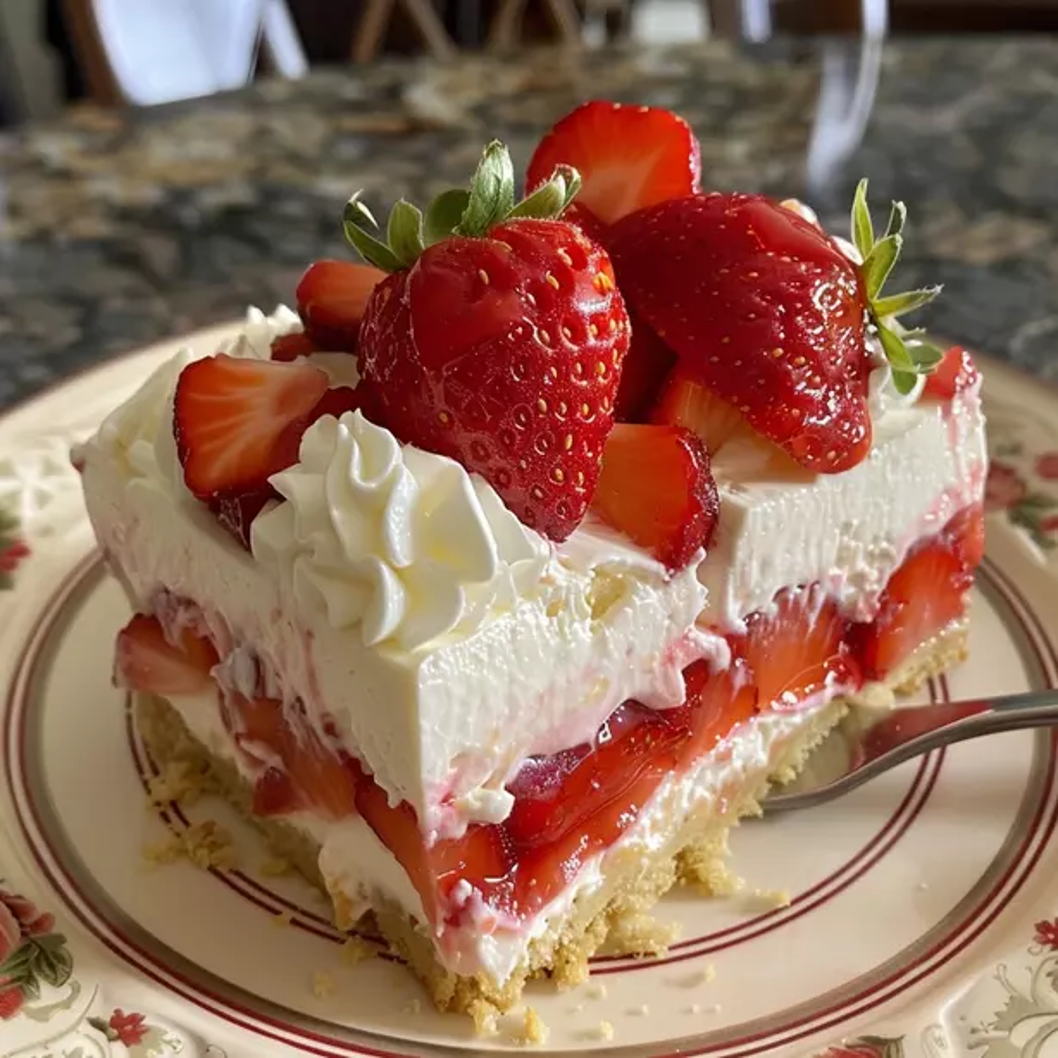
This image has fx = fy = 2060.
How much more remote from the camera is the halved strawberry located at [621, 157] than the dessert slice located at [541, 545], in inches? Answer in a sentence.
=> The halved strawberry located at [621, 157] sits deeper in the scene than the dessert slice located at [541, 545], by 1.9 inches.
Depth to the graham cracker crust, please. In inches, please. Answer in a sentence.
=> The estimated depth of the graham cracker crust from the camera is 11.6 inches.
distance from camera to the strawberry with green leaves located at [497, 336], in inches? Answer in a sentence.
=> Seen from the camera, the strawberry with green leaves located at [497, 336] lies at a depth of 10.1 inches.
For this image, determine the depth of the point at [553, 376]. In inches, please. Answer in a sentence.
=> The z-distance from the camera to the point at [553, 376] is 10.2 inches.
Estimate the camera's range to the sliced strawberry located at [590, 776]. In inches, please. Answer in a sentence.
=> The camera is separated from the sliced strawberry located at [590, 776] by 11.2 inches.
